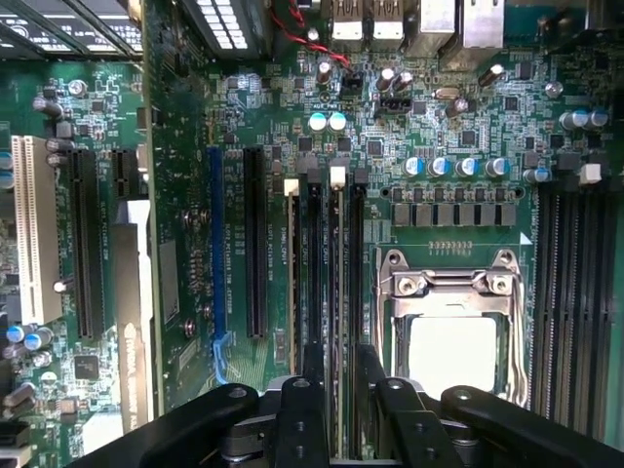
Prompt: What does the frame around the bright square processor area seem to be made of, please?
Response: It seems to be made of shiny metal.

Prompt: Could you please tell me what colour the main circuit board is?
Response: The main circuit board is green.

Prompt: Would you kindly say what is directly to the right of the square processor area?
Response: A group of long black slots

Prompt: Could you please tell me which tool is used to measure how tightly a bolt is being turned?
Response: A torque wrench

Prompt: How much distance separates the camera from the spot at 596,66?
Response: 7.3 inches

